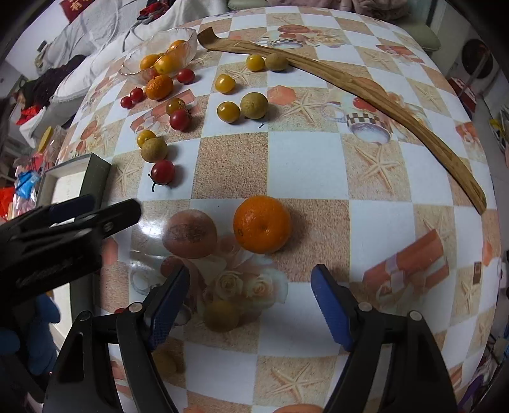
In standard pixel coordinates, does the long curved wooden strip have a smaller x-coordinate than the red cherry tomato at x=181, y=118?
=> no
Suppose the image is rotated so its left edge becomes the top edge. Would the orange at x=262, y=221 be below or above the red cherry tomato at x=181, y=118?
=> below
If each half of the frame held a separate inventory, which half's inventory, right or left, would be missing the long curved wooden strip?
=> left
If objects were handed over in order from the top of the image to the bottom, which of the long curved wooden strip or the orange at x=262, y=221 would be handed over first?
=> the long curved wooden strip
